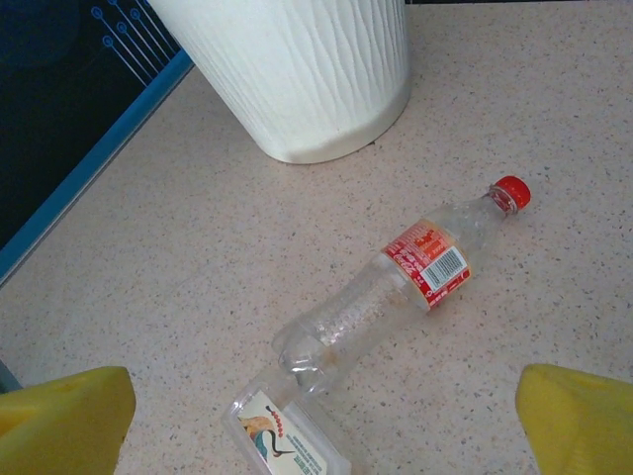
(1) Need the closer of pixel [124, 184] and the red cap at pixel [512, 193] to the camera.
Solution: the red cap at pixel [512, 193]
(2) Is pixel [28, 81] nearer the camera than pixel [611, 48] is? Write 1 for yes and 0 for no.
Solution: 0
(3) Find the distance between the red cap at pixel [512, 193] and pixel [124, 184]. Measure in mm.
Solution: 529 mm
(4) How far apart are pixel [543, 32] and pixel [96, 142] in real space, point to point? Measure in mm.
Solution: 717 mm
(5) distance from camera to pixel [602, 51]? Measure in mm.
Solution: 406 mm
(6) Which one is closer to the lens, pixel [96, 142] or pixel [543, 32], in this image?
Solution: pixel [543, 32]
